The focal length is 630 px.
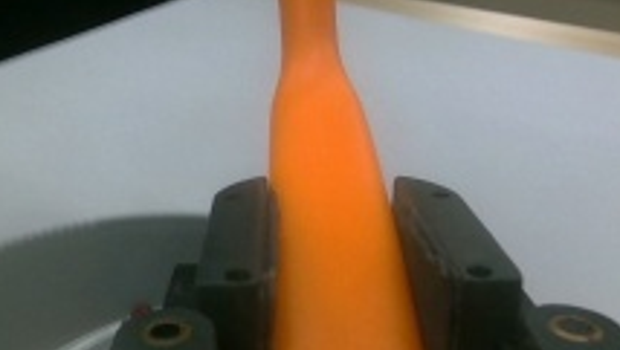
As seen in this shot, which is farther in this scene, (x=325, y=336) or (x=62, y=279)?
(x=62, y=279)

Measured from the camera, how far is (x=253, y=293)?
0.075 m

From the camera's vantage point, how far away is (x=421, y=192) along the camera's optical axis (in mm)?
105

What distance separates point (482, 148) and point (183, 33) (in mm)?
253

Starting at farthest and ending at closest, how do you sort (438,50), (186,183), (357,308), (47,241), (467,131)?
(438,50)
(467,131)
(186,183)
(47,241)
(357,308)

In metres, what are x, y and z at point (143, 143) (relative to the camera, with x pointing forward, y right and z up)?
(0.320, -0.086, 0.016)

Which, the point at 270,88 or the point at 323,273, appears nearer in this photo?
the point at 323,273

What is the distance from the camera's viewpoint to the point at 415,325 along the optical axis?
8.8cm

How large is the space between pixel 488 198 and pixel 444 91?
105 millimetres

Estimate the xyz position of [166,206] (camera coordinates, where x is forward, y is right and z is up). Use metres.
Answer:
(0.270, -0.062, -0.014)

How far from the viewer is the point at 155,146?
0.316 metres

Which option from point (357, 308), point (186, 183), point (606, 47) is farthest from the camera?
point (606, 47)

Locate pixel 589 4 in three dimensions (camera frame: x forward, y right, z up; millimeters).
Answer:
(1385, 594, 364)

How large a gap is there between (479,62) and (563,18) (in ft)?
3.829

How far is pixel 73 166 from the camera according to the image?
11.91 inches

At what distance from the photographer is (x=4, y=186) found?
29.0 centimetres

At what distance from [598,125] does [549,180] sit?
0.060 meters

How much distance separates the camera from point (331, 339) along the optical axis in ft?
0.273

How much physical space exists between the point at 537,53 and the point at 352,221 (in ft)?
1.090

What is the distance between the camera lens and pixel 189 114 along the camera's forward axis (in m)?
0.346

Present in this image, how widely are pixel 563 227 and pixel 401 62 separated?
0.582 feet

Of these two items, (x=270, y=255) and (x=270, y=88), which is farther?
(x=270, y=88)

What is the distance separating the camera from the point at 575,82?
14.02 inches
